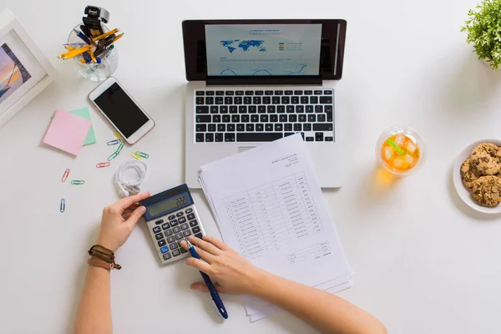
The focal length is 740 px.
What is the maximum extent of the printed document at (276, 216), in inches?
12.0in
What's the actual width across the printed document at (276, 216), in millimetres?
202mm
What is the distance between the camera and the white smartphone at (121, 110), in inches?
56.9in
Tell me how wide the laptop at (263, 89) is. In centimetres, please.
28.5cm
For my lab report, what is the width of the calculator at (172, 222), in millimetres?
102mm
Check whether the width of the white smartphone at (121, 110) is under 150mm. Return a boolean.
true
